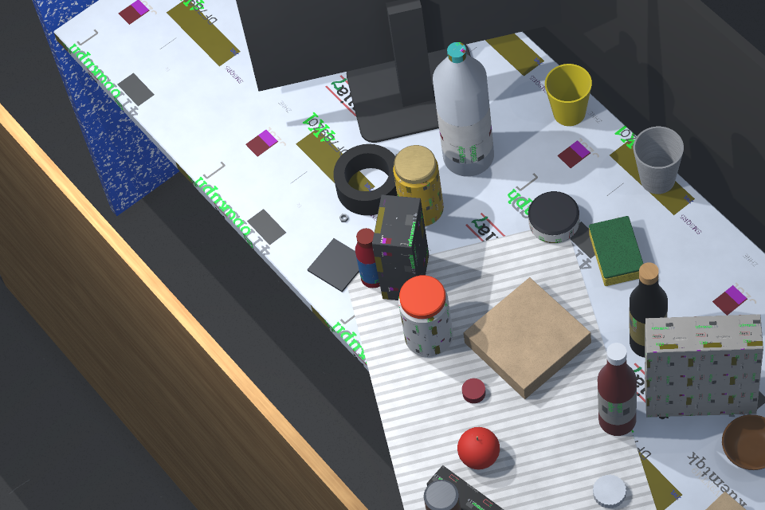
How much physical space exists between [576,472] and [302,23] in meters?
0.857

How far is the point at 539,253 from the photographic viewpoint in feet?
12.526

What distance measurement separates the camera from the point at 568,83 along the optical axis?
392.9cm

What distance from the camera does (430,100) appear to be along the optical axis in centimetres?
397.8

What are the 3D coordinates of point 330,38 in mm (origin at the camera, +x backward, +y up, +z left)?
(-3812, 359, 87)

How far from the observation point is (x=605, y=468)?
3.611m

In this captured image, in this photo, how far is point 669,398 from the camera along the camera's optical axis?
3591mm

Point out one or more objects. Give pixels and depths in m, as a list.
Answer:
- bottle (366, 258): 3.731 m
- monitor (378, 49): 3.865 m

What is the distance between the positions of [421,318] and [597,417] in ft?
1.059

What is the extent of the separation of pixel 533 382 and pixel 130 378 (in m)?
0.768

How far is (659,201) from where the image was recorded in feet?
12.621

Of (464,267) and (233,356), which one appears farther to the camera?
(233,356)

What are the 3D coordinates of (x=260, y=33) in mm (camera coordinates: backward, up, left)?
(-3762, 362, 199)

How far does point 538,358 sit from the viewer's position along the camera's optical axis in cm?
367.7

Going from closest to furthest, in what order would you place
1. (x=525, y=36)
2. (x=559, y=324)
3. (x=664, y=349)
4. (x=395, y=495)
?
(x=664, y=349), (x=559, y=324), (x=525, y=36), (x=395, y=495)

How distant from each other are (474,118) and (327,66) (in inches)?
11.28

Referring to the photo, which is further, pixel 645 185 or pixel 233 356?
pixel 233 356

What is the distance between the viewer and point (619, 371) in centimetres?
347.8
